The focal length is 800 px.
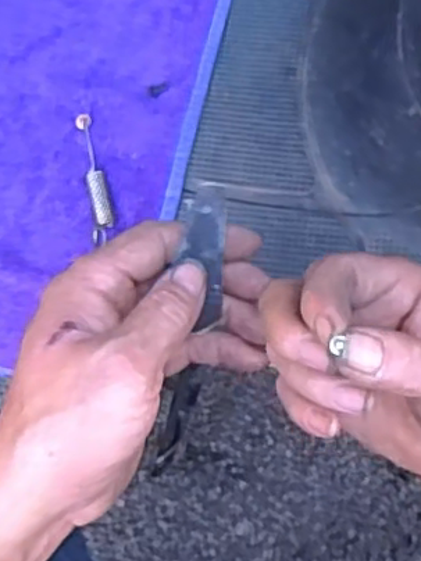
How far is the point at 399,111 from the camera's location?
463 millimetres

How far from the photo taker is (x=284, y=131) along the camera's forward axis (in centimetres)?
52.1

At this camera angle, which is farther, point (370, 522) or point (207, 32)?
point (370, 522)

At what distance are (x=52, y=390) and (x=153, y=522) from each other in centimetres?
53.5

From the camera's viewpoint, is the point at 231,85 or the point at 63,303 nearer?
the point at 63,303

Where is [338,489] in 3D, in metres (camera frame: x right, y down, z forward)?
(0.125, 0.205, 0.791)

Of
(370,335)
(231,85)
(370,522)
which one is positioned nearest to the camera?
(370,335)

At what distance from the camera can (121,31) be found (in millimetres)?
532

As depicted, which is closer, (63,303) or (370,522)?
(63,303)

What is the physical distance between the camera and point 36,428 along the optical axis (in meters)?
0.279

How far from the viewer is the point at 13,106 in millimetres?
523

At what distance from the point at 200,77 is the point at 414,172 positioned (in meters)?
0.158

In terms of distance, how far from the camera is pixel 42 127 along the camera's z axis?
0.522 metres

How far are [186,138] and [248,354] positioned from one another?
20.3 cm

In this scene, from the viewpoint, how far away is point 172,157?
0.511 metres

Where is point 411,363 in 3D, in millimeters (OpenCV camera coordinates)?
(72, 30, 288)

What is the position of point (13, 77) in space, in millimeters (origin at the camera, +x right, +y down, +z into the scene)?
(-133, -137, 530)

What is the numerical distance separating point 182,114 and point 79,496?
295 mm

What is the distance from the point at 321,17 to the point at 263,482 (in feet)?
1.504

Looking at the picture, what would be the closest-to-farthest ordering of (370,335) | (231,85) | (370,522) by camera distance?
(370,335) < (231,85) < (370,522)

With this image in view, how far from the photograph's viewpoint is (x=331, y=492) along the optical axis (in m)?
0.790

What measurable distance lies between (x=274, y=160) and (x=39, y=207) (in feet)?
0.508

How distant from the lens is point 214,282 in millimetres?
351
